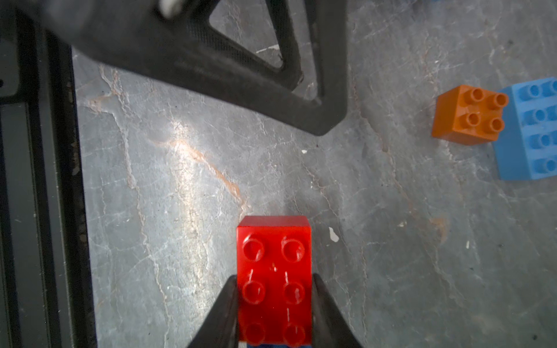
measured depth of the red brick at [274, 250] (cm) = 8.1
depth reading for the spot at pixel [367, 94] (cm) = 15.4
measured depth of the spot at pixel [182, 203] (cm) = 15.0
Euclidean the spot at pixel [182, 259]–the red brick at [274, 250] (cm) = 10.2
estimated 3D distance, the spot at pixel [182, 203] to the spot at pixel [367, 94] (cm) = 16.5
range to the spot at pixel [389, 266] (cm) = 15.0
the spot at pixel [119, 120] depth (cm) = 15.2
the spot at pixel [182, 259] distance from lens (cm) = 14.9
